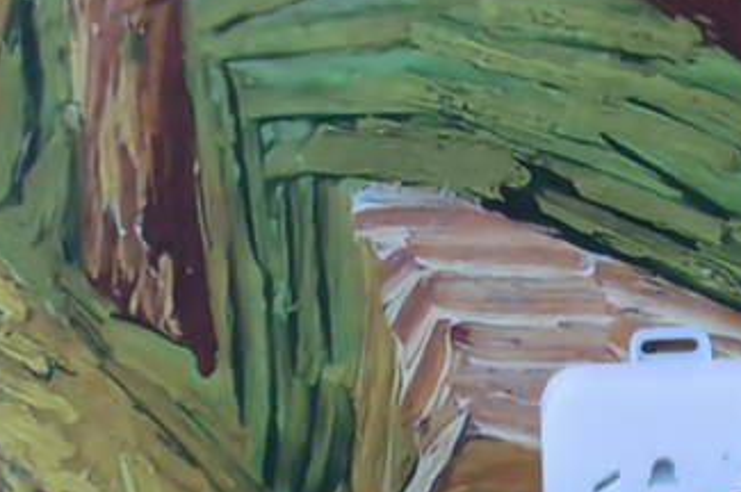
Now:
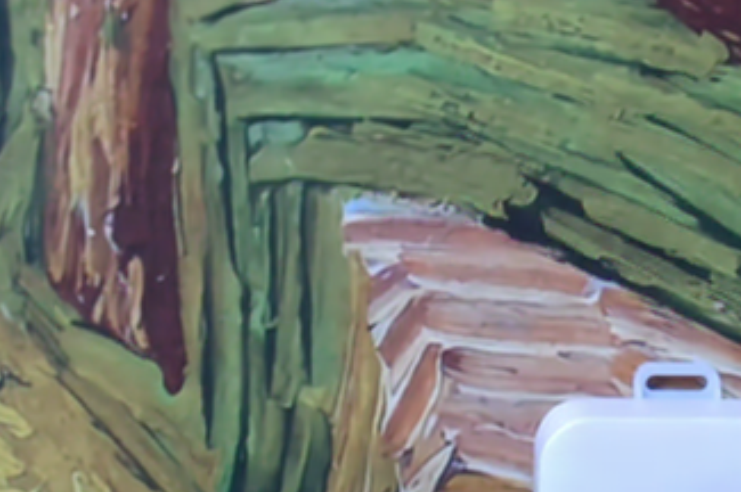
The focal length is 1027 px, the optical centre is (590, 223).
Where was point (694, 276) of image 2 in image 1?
[682, 246]
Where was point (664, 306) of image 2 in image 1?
[657, 275]
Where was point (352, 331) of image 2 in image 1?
[367, 311]
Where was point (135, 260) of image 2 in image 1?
[165, 256]
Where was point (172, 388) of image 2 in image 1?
[205, 371]
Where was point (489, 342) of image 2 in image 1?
[493, 316]
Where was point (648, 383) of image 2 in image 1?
[643, 348]
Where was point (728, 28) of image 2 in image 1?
[700, 12]
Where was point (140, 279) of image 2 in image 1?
[170, 272]
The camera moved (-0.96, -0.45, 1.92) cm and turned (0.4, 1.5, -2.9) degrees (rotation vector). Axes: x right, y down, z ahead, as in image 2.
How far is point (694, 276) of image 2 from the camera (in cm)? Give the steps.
In image 1: (682, 246)
Lens distortion: small
With the camera's turn undone = (682, 246) rotated by (-0.4, -1.5, 2.9) degrees = (654, 257)
Disparity in x = 654 - 694 = -40 px
Pixels from centre = 654 - 590 = 64 px
Depth = (focal length · move right - pixels from centre · move ahead) / disparity = (1027 · (-0.96) - 64 · 1.92) / (-40) = (-985.92 - 122.88) / (-40) = -1108.8 / (-40) = 27.7 cm
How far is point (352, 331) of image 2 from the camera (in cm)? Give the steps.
In image 1: (367, 311)
Lens distortion: small
With the camera's turn undone = (367, 311) rotated by (-0.4, -1.5, 2.9) degrees = (334, 307)
Disparity in y = 307 - 331 = -24 px
Pixels from centre = 307 - 223 = 84 px
Depth = (focal length · move down - pixels from centre · move ahead) / disparity = (1027 · (-0.45) - 84 · 1.92) / (-24) = (-462.15 - 161.28) / (-24) = -623.43 / (-24) = 26.0 cm
